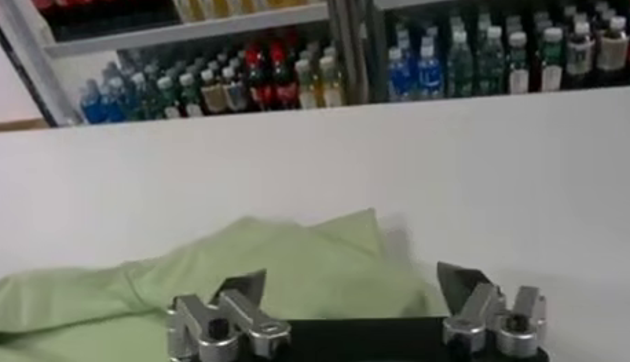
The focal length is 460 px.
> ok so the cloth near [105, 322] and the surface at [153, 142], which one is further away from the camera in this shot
The surface at [153, 142] is further.
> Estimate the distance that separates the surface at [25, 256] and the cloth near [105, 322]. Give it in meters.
0.130 m or so.
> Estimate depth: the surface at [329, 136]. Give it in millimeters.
The surface at [329, 136] sits about 429 mm away.
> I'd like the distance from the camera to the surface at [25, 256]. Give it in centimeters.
38.5 cm or so.
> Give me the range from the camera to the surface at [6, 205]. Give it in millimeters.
Approximately 464 mm.
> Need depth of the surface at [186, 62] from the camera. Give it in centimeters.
It's about 147.2 cm away.
